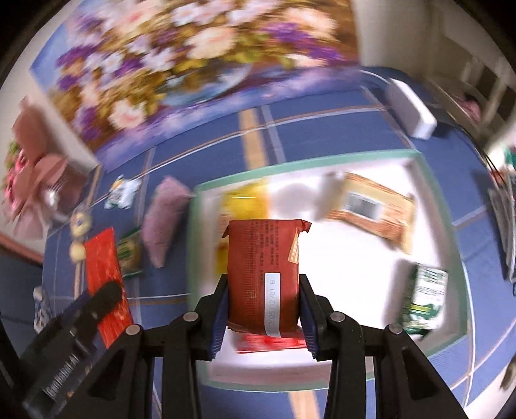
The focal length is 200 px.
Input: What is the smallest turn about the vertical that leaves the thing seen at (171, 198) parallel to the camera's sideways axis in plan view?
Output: ~62 degrees
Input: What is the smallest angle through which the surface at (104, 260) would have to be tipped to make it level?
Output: ~19 degrees
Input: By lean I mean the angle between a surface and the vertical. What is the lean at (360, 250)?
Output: ~90 degrees
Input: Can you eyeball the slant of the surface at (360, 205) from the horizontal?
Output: ~15 degrees
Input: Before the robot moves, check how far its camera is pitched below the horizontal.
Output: ~62 degrees
